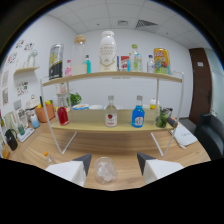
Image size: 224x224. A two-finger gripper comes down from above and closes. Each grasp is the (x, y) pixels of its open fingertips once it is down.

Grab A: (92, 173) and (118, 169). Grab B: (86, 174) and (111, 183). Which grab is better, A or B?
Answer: A

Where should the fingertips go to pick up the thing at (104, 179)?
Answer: [[91, 172], [119, 169]]

